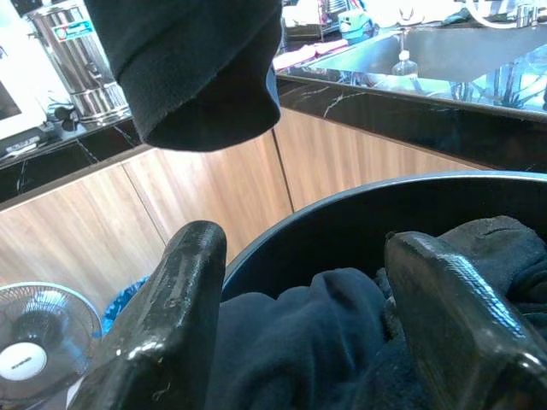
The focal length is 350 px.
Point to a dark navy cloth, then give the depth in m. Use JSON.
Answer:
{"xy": [290, 342], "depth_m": 0.141}

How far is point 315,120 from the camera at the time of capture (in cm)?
94.2

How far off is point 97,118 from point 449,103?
91.6 cm

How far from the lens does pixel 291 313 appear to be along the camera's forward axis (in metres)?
0.17

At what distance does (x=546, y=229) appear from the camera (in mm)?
236

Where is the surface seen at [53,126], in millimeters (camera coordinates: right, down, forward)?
(-652, -236, 1021)

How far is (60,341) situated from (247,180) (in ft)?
2.48

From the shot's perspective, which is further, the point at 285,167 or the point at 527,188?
the point at 285,167

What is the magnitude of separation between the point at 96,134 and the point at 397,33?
0.95 m

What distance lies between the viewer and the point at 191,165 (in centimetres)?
115.2

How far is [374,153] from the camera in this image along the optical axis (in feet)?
2.54

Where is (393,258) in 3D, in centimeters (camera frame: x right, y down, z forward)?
(3.4, 1.5, 9.9)

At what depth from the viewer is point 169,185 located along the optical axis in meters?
1.13

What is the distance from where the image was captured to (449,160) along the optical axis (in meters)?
0.60

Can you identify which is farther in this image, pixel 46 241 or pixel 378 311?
pixel 46 241

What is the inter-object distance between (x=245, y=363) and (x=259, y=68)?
13.8 cm

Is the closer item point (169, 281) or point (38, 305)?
point (169, 281)

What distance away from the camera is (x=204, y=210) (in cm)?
124.5
